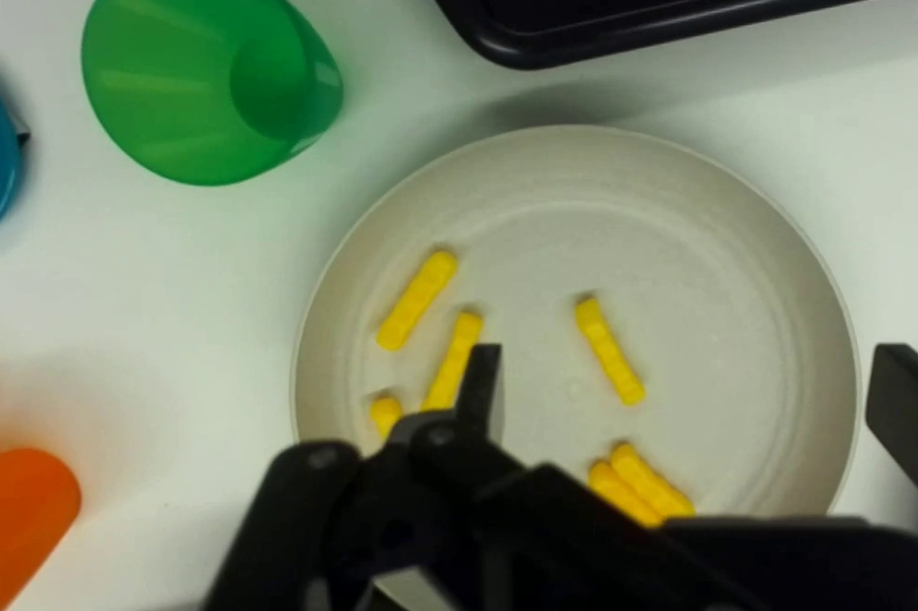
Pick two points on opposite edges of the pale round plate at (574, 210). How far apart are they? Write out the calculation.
True size ≈ 22.9 cm
Edge pixels: (331, 261), (856, 357)
Apparent size = √((856 − 331)² + (357 − 261)²) = 534 px
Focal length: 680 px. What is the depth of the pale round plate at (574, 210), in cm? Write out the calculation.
Distance from the camera = focal length × true size ÷ apparent size = 680 × 22.9 ÷ 534 = 29.2 cm
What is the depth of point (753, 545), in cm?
9.2
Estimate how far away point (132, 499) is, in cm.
34.7
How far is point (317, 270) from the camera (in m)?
0.32
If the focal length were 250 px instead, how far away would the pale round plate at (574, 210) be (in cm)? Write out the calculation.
Distance from the camera = focal length × true size ÷ apparent size = 250 × 22.9 ÷ 534 = 10.7 cm
